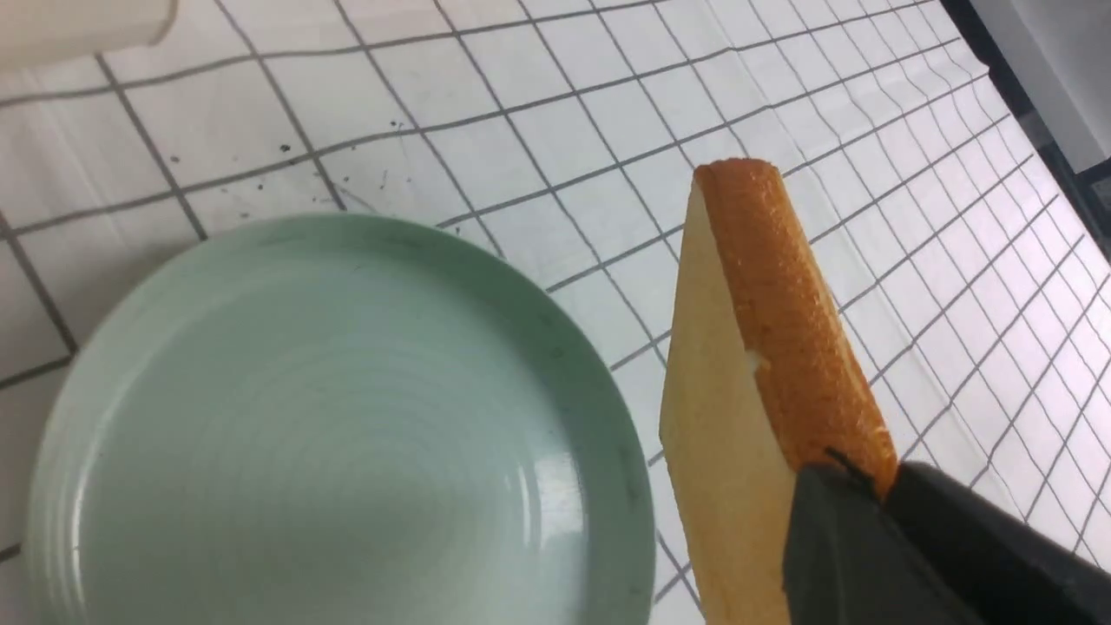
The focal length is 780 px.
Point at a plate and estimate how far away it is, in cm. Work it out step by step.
Position in the image: (341, 450)
Opposite edges: (49, 420), (630, 420)
Apparent span = 630 - 49 = 581 px
Real span ≈ 18.5 cm
Distance = focal length × real span / apparent span = 780 × 18.5 / 581 = 24.8 cm
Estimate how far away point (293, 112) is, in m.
0.294
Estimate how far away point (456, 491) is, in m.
0.261
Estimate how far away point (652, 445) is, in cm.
32.9
